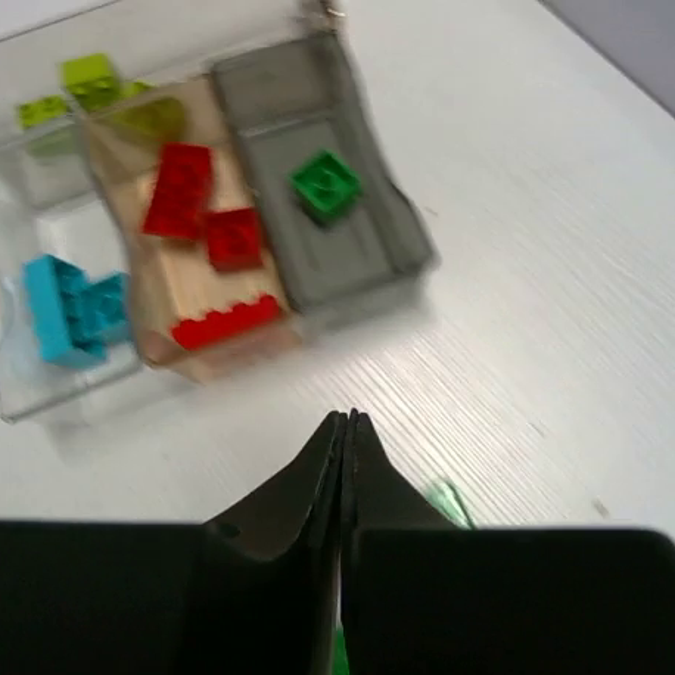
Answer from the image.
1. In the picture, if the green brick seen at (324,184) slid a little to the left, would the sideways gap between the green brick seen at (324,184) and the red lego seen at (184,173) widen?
No.
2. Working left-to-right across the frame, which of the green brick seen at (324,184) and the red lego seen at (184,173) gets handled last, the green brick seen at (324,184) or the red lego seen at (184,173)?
The green brick.
